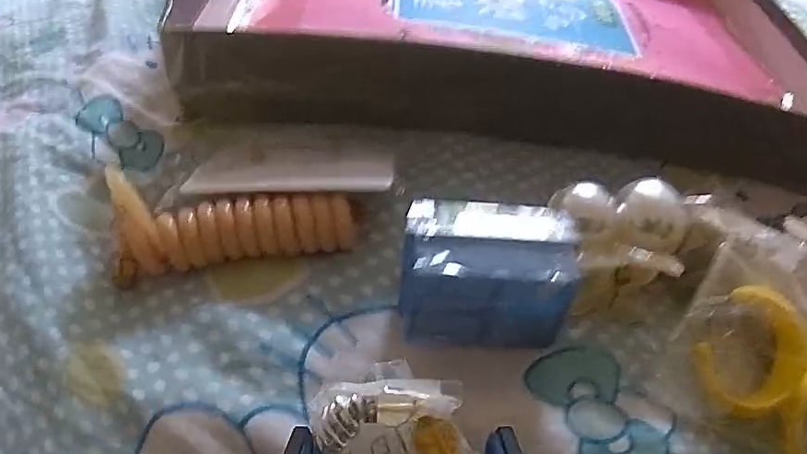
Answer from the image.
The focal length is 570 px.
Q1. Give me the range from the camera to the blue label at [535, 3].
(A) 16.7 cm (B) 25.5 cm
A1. B

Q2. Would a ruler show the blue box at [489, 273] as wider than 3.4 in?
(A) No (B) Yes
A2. A

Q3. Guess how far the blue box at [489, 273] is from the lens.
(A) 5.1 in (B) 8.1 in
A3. A

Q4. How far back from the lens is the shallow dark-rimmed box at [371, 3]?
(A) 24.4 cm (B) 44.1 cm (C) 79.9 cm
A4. A

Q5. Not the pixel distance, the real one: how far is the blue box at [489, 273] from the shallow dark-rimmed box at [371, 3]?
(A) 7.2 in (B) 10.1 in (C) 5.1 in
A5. A

